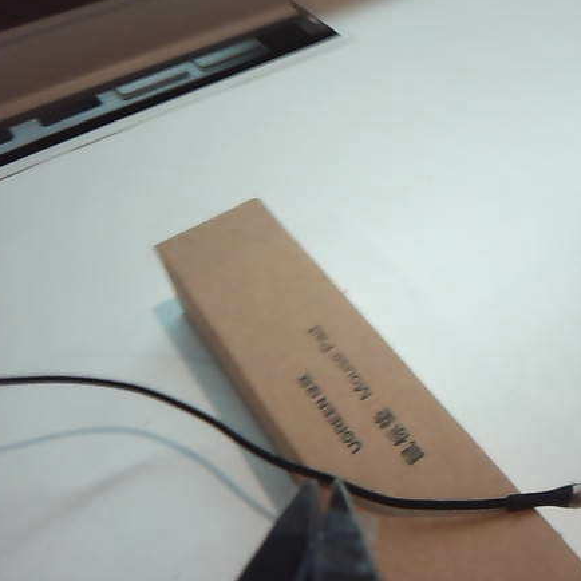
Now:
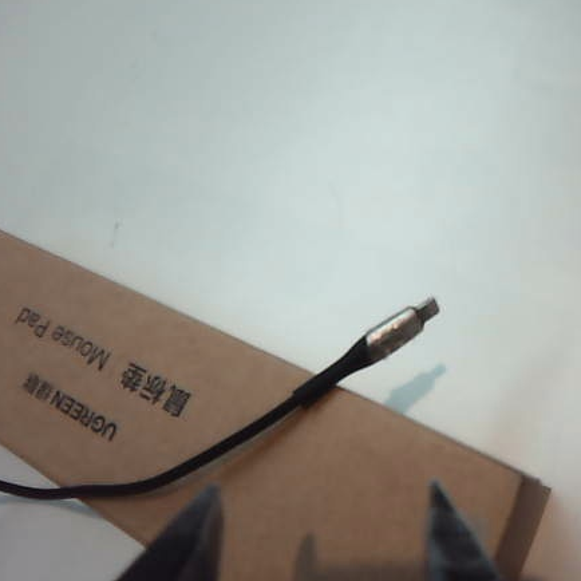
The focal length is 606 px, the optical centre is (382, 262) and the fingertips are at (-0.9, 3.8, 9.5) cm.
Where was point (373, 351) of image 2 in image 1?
[573, 499]
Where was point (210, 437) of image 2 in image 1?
[430, 492]
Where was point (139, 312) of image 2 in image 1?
[402, 377]
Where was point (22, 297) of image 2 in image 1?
[317, 317]
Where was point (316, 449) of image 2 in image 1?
[507, 544]
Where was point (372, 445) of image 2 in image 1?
[550, 564]
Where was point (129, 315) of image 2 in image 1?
[394, 374]
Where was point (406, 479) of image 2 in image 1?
out of view
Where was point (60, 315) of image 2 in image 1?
[343, 346]
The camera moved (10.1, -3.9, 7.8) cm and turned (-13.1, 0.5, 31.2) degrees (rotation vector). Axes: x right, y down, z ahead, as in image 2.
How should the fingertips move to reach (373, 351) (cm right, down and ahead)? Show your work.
In image 1: (573, 499)
Lens distortion: small
Without the rotation = (573, 499) rotated by (13.1, -0.5, -31.2) degrees = (615, 233)
Shift in x = 615 − 373 = 242 px
Pixels from centre = 615 − 382 = 233 px
Depth = (focal length × move right − pixels from centre × move ahead) / shift = (606 × 10.1 − 233 × 7.8) / 242 = (6120.6 − 1817.4) / 242 = 4303.2 / 242 = 17.8 cm
Right of the camera = (x − centre x) × depth / focal length = (373 − 382) × 17.8 / 606 = -0.3 cm
Down from the camera = (y − centre y) × depth / focal length = (351 − 262) × 17.8 / 606 = 2.6 cm
Offset = (right, down, depth) − fingertips = (-0.3, 2.6, 17.8) − (-0.9, 3.8, 9.5) = (0.6, -1.2, 8.3) cm
Would closing now pinch that exact spot? no
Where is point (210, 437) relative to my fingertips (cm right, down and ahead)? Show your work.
In image 1: (430, 492)
Lens distortion: small
Without the rotation = (430, 492) rotated by (13.1, -0.5, -31.2) degrees = (493, 297)
Shift in x = 493 − 210 = 283 px
Pixels from centre = 493 − 382 = 111 px
Depth = (focal length × move right − pixels from centre × move ahead) / shift = (606 × 10.1 − 111 × 7.8) / 283 = (6120.6 − 865.8) / 283 = 5254.8 / 283 = 18.6 cm
Right of the camera = (x − centre x) × depth / focal length = (210 − 382) × 18.6 / 606 = -5.3 cm
Down from the camera = (y − centre y) × depth / focal length = (437 − 262) × 18.6 / 606 = 5.4 cm
Offset = (right, down, depth) − fingertips = (-5.3, 5.4, 18.6) − (-0.9, 3.8, 9.5) = (-4.4, 1.6, 9.1) cm
Would closing now pinch that exact spot? no
